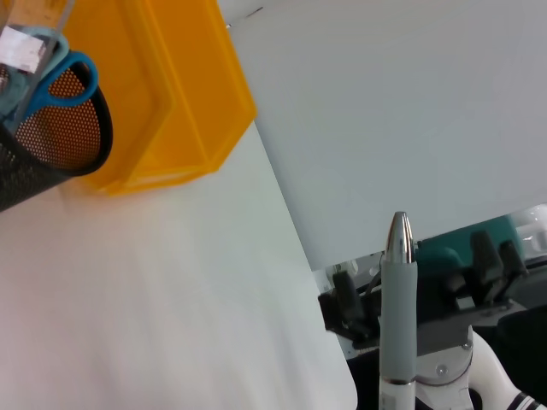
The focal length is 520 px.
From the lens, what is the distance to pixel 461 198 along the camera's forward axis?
724 mm

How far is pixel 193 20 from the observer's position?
470mm

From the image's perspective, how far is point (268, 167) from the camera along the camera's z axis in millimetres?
777

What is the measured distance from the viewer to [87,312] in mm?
380

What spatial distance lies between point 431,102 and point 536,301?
4.826 ft

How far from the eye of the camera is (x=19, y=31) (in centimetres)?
26.2

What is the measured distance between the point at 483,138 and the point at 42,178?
1.949 ft

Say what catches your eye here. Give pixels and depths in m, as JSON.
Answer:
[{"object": "trash can", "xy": [170, 85], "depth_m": 0.350}, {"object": "holder", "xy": [52, 149], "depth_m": 0.313}]

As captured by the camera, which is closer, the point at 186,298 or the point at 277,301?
the point at 186,298

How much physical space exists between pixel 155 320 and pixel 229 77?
222 millimetres

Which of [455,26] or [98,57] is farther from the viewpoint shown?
[455,26]

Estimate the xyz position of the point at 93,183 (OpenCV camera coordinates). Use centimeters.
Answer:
(-12.8, -1.8, 38.7)

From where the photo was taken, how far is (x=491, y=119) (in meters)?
0.689

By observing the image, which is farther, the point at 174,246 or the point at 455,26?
the point at 455,26

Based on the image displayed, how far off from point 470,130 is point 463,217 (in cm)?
12.1

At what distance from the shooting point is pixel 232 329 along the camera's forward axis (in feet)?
1.778

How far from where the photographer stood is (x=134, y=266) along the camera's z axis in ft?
1.445

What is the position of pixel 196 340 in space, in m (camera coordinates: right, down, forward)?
(-0.066, 0.123, 0.481)
